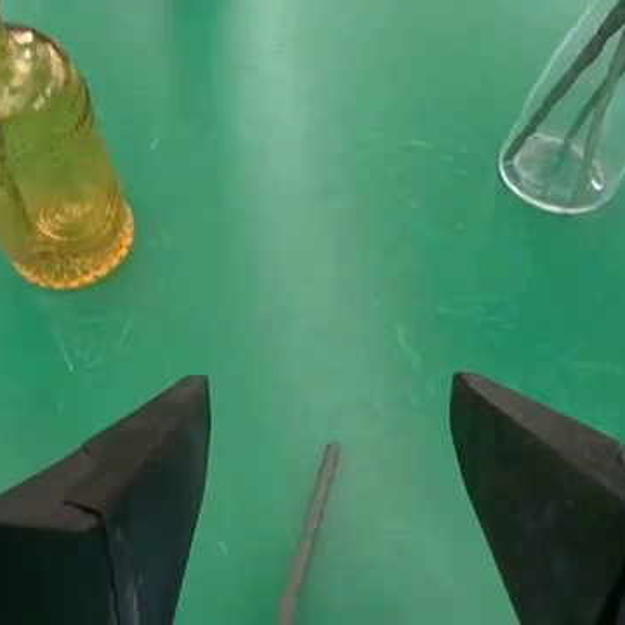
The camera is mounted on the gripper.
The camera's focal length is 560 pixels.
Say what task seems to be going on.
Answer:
The gripper seems to be about to pick up a thin stick, perhaps to put it in a glass container.
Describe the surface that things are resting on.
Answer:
A scuffed, shiny green surface
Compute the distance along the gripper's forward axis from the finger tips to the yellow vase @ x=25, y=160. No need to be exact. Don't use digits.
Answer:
One hundred fifteen millimetres.
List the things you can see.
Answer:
A yellow glass bottle, a clear glass vessel with dark stems in it, a thin brown stick, and two dark gripper fingers.
